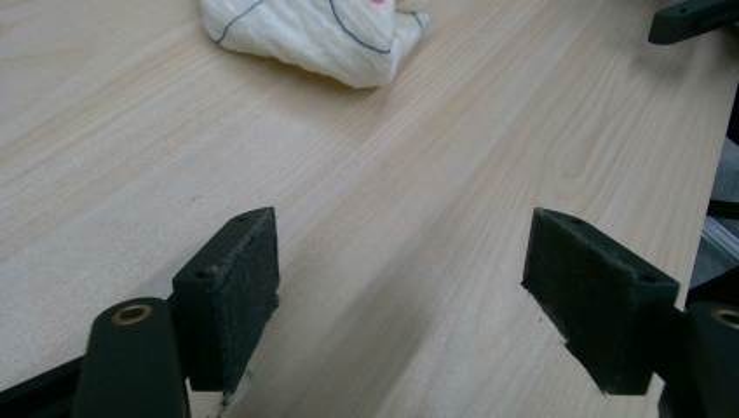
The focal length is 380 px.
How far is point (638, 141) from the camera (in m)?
0.203
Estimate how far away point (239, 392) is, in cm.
10.2
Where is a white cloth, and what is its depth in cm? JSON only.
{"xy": [347, 39], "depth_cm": 13.1}
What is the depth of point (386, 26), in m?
0.129
